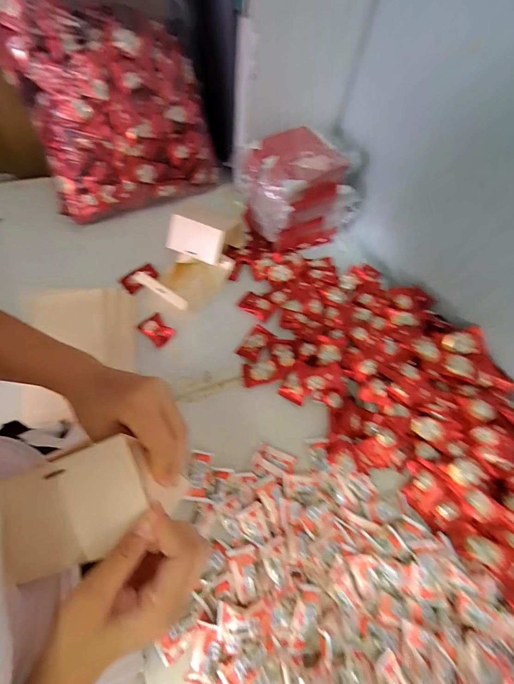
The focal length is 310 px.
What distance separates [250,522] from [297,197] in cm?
60.9

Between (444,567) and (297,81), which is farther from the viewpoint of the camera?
(297,81)

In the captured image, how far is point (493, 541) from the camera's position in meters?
0.490

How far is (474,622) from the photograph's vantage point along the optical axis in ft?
1.431

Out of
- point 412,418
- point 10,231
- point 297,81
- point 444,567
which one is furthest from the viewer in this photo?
point 297,81

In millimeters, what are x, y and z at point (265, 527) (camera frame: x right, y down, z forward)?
(12, 282, 473)

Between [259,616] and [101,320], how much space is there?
1.898 feet

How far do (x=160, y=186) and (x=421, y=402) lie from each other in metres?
0.730

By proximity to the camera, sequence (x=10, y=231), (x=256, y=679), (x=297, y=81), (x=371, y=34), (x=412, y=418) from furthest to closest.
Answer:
(x=297, y=81)
(x=10, y=231)
(x=371, y=34)
(x=412, y=418)
(x=256, y=679)

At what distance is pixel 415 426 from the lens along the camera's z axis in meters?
0.567

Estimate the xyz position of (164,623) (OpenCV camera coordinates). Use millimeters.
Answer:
(-55, 167, 186)

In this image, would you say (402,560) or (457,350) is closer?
(402,560)

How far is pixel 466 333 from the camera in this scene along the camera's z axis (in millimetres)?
597

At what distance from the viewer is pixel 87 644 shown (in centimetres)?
18.2

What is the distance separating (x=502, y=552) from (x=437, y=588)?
0.126 m

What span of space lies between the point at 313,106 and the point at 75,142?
2.340 ft

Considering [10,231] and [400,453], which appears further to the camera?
[10,231]

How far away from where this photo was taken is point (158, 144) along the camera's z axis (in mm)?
674

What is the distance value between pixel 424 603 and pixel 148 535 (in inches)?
18.24

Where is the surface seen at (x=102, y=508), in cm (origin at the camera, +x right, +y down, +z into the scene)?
(-10.9, 11.8, 22.1)

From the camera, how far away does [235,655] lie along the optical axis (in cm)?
40.4

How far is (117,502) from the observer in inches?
8.69

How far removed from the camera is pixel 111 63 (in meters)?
0.582
